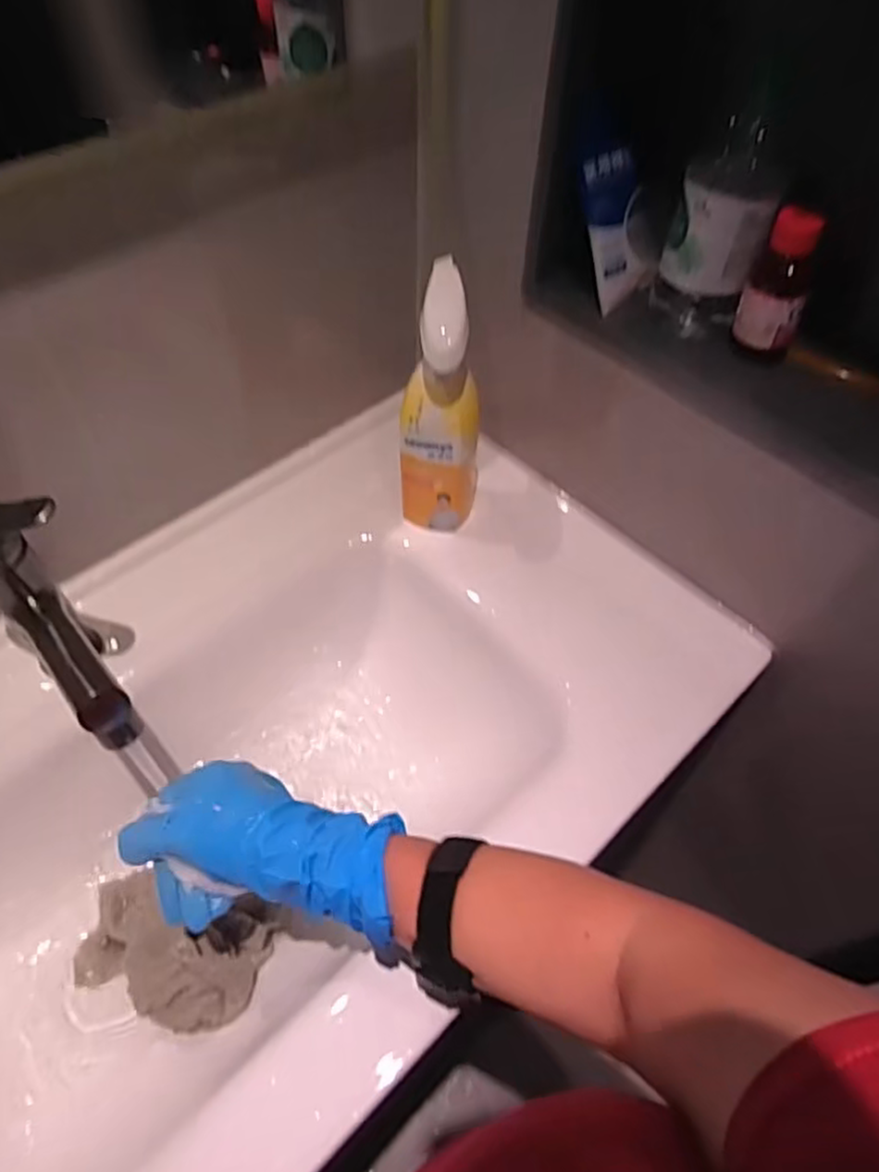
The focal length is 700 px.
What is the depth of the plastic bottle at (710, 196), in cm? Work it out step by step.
Opposite edges: (767, 79), (681, 338)
True span ≈ 19.8 cm
Apparent span = √((767 − 681)² + (338 − 79)²) = 273 px
Distance = focal length × true span ÷ apparent span = 700 × 19.8 ÷ 273 = 50.8 cm
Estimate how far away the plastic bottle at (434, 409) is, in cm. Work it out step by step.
Opposite edges: (441, 256), (441, 531)
True span ≈ 24.7 cm
Apparent span = 531 − 256 = 275 px
Distance = focal length × true span ÷ apparent span = 700 × 24.7 ÷ 275 = 62.9 cm
